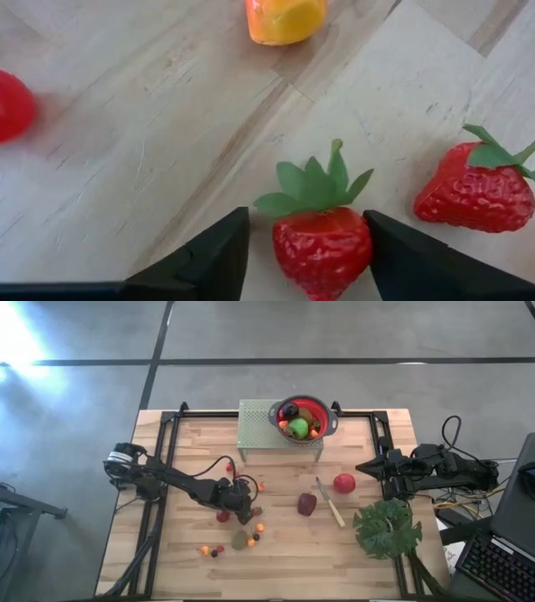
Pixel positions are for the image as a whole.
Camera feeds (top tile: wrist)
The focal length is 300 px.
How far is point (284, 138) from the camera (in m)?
0.114
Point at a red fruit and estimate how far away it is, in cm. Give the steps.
Position in the image: (0, 104)
Endpoints: (9, 74), (9, 140)
Size in pixels = 140 - 74 = 66 px
Actual size ≈ 2.2 cm
Depth = focal length * actual size / size in pixels = 300 * 2.2 / 66 = 10.0 cm
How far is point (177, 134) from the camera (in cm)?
11.0
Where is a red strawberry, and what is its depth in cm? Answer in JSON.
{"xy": [321, 249], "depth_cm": 8.5}
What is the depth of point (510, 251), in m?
0.117
